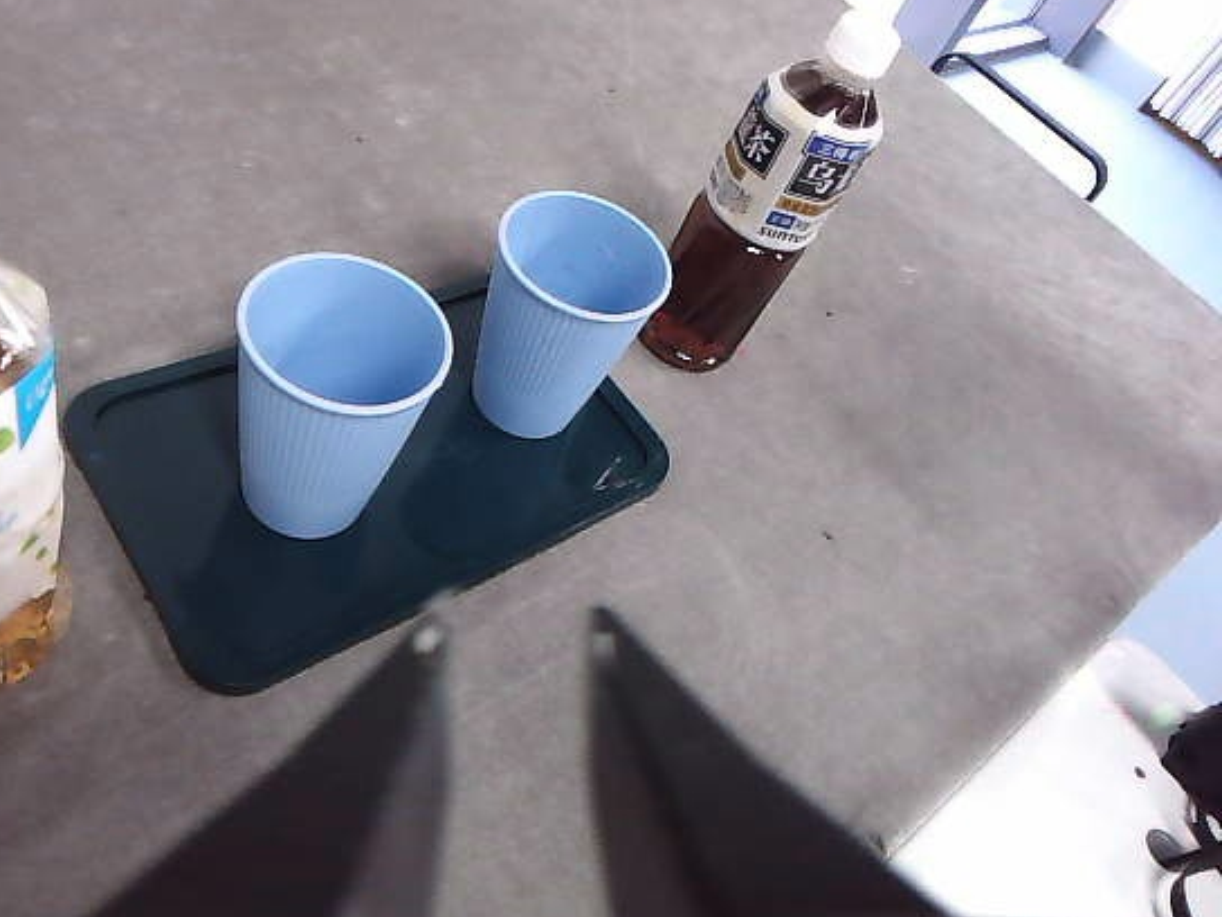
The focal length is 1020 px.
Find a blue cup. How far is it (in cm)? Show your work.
Position in the image: (347, 344)
Edge pixels: (343, 254), (348, 523)
Apparent span = sqrt((348 - 343)**2 + (523 - 254)**2) = 269 px
True span ~ 11.8 cm
Depth = focal length * true span / apparent span = 1020 * 11.8 / 269 = 44.7 cm
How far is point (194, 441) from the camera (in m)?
0.467
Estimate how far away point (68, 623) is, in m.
0.404
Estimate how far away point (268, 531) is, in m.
0.450
